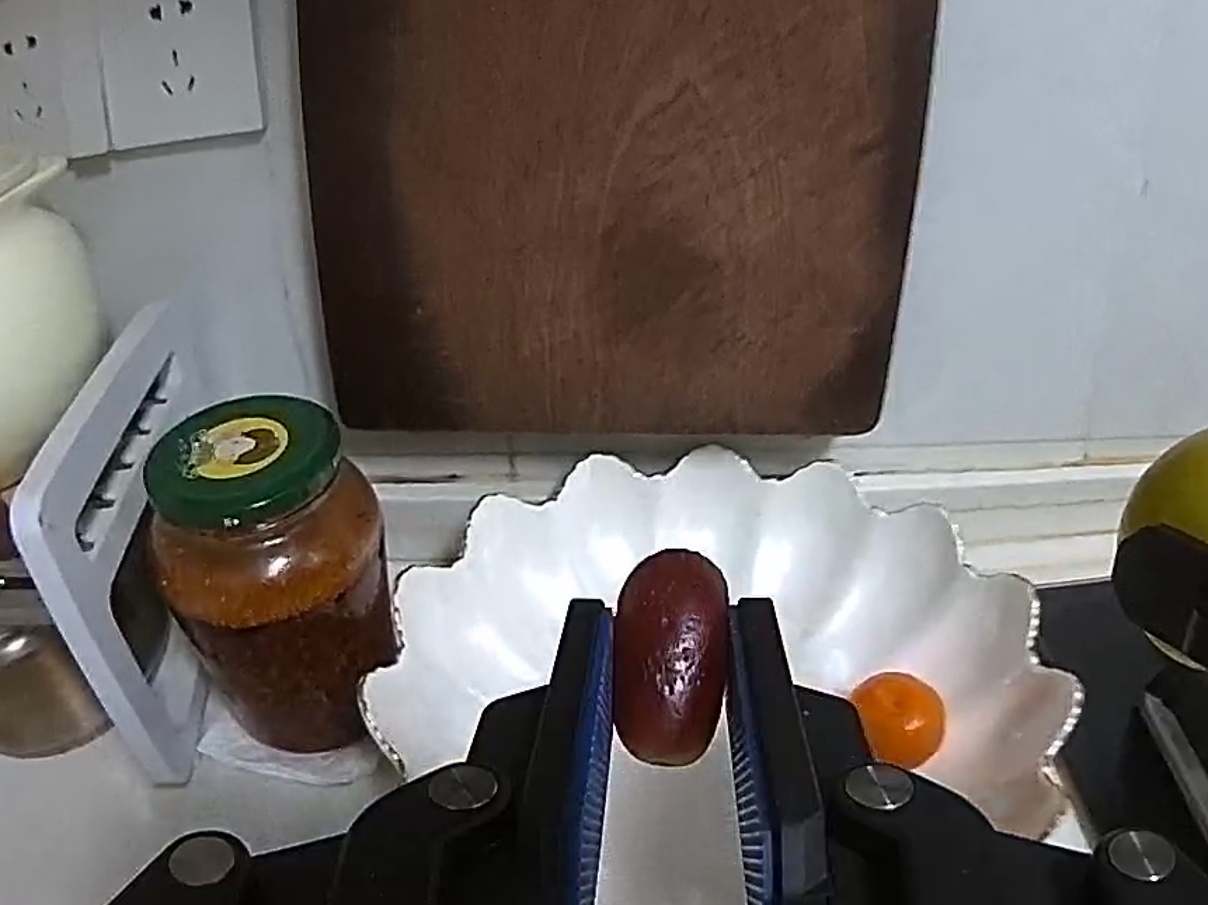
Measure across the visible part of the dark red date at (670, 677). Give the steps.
Physical size ≈ 3.2 cm
Endpoints: (668, 765), (673, 549)
Apparent size = √((673 − 668)² + (765 − 549)²) = 216 px
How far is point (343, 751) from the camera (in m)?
0.348
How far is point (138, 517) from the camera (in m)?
0.318
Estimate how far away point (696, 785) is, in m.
0.343
